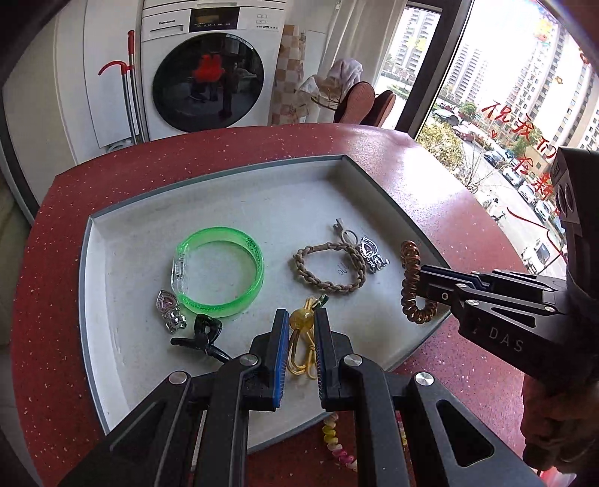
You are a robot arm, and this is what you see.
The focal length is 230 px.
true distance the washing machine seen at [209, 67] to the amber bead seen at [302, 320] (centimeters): 102.6
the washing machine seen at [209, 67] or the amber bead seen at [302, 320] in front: amber bead
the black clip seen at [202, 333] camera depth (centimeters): 12.8
